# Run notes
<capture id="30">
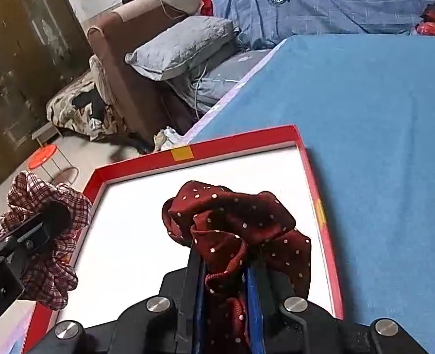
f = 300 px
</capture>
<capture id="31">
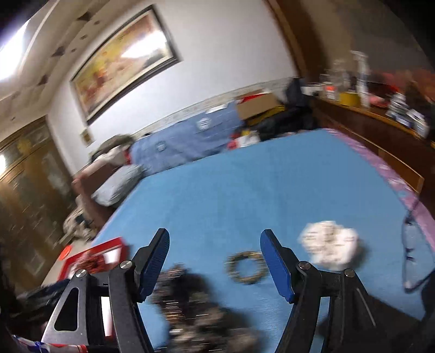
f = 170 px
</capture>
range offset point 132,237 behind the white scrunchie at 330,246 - 9 in.
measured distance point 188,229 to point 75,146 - 140 in.
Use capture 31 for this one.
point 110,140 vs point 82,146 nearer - Point 110,140.
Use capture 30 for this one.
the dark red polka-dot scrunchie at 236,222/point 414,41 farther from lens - Point 414,41.
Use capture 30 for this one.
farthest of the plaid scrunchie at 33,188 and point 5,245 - The plaid scrunchie at 33,188.
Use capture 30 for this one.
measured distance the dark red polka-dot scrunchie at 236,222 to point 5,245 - 5 in.
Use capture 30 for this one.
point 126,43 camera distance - 62 in.
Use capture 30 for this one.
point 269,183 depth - 12 in.
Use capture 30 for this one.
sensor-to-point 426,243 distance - 8 in.
